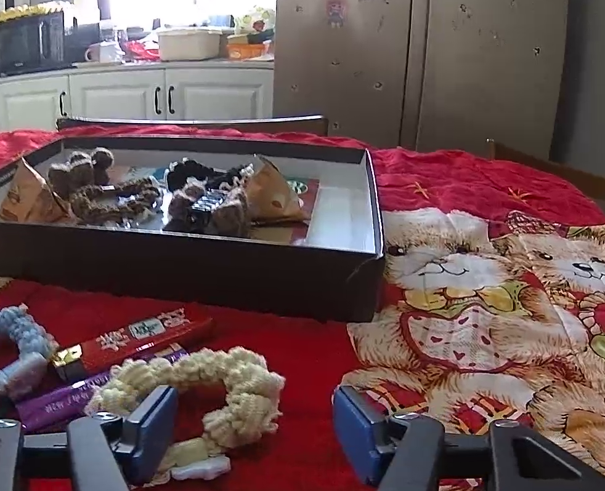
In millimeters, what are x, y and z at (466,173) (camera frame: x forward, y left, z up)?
(509, -192, 85)

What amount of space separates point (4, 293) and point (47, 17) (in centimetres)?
189.2

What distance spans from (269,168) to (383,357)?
16.1 centimetres

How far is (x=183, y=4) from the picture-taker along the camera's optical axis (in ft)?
6.411

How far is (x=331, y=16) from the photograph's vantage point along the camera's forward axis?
4.016 feet

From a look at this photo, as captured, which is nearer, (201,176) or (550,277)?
(550,277)

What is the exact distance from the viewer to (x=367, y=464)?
92mm

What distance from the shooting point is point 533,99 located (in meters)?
1.268

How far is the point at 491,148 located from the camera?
2.100 ft

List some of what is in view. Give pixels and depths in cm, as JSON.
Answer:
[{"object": "red lighter", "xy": [135, 339], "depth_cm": 20.0}, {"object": "red bear-print cloth", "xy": [536, 290], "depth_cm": 28.4}, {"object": "cream scrunchie", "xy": [209, 376], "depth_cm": 16.5}]

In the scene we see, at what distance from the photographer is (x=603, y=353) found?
22.4 centimetres

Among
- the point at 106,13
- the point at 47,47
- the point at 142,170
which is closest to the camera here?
the point at 142,170

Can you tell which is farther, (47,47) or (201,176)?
(47,47)

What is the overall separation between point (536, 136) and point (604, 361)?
1309mm

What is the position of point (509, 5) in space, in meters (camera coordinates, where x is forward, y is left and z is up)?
(1.154, -0.639, 0.734)

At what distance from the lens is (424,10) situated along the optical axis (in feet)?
3.912

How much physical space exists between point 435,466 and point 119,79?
75.40 inches

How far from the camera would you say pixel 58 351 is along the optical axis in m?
0.189
